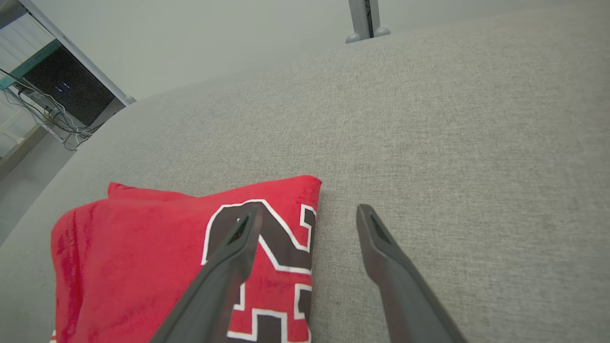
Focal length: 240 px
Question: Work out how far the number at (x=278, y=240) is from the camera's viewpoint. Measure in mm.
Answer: 130 mm

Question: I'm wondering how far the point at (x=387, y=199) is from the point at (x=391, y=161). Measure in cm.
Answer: 3.1 cm

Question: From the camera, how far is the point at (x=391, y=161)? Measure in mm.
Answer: 167 mm

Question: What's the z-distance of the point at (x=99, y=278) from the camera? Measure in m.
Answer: 0.148 m

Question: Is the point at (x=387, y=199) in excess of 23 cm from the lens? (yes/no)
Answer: No

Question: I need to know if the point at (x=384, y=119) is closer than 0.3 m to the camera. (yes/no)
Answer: Yes

